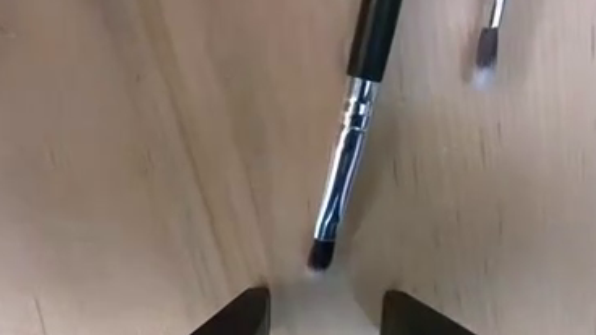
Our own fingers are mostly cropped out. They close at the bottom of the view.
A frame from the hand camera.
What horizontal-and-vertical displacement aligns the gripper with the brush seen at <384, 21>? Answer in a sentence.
Go 0.3 in to the right and 2.3 in up.

